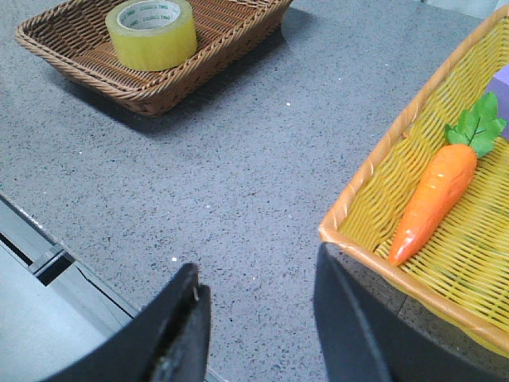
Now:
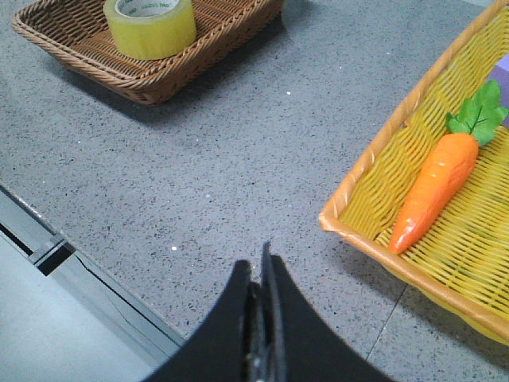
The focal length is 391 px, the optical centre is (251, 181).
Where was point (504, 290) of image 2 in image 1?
[504, 301]
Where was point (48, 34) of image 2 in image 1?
[51, 46]
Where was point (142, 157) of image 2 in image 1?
[143, 167]
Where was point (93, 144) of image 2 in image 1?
[94, 155]
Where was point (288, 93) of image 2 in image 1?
[287, 104]
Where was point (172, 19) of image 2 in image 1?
[174, 31]
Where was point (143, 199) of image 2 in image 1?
[143, 210]
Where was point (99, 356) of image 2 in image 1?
hidden
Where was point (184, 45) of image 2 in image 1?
[185, 57]
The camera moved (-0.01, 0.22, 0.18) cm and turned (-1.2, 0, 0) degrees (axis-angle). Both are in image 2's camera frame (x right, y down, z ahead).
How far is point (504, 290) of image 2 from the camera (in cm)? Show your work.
In image 1: (504, 301)
Lens distortion: small
Corrected for the turn = (504, 301) rotated by (1.2, 0, 0) degrees = (502, 292)
Shift in x = 502 - 504 = -2 px, too small to triangulate
Depth by eye: about 30.6 cm
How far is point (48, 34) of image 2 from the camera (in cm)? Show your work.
In image 1: (51, 46)
Lens distortion: small
Corrected for the turn = (51, 46) rotated by (1.2, 0, 0) degrees = (49, 37)
Shift in y = 37 - 34 = 3 px, too small to triangulate
Depth by eye: about 51.5 cm
